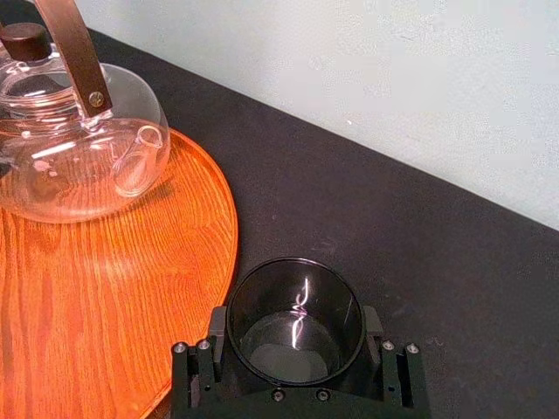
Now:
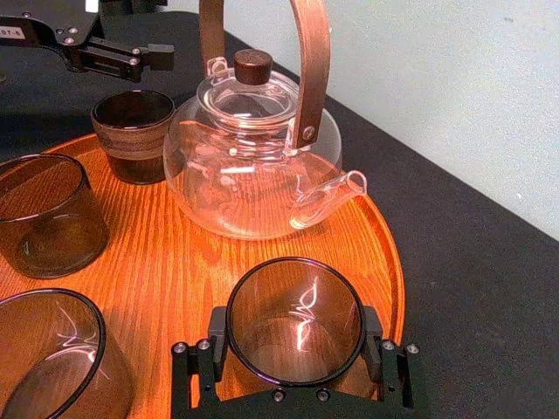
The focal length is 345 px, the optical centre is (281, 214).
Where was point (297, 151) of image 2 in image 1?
[97, 120]
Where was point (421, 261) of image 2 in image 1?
[263, 200]
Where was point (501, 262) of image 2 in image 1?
[336, 184]
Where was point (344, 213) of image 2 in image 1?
[187, 172]
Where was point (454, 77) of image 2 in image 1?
[268, 21]
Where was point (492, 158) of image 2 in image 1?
[320, 92]
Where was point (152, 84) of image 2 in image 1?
out of view
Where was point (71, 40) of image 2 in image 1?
out of view
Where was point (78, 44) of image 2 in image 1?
out of view
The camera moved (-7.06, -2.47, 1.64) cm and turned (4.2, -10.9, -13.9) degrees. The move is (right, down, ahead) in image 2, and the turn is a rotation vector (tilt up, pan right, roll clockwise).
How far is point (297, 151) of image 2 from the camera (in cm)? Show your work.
Match in image 1: (97, 120)
Lens distortion: small
Corrected for the turn = (97, 120) rotated by (-4.2, 10.9, 13.9) degrees = (198, 122)
Parallax in x = 198 - 297 = -99 px
Pixels from centre = 198 - 281 = -83 px
Depth = (focal length × move right - pixels from centre × move ahead) / parallax = (345 × (-7.06) - (-83) × 1.64) / (-99) = (-2435.7 - (-136.12)) / (-99) = -2299.58 / (-99) = 23.2 cm
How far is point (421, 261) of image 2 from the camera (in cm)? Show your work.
Match in image 1: (263, 200)
Lens distortion: small
Corrected for the turn = (263, 200) rotated by (-4.2, 10.9, 13.9) degrees = (329, 229)
Parallax in x = 329 - 421 = -92 px
Pixels from centre = 329 - 281 = 48 px
Depth = (focal length × move right - pixels from centre × move ahead) / parallax = (345 × (-7.06) - 48 × 1.64) / (-92) = (-2435.7 - 78.72) / (-92) = -2514.42 / (-92) = 27.3 cm
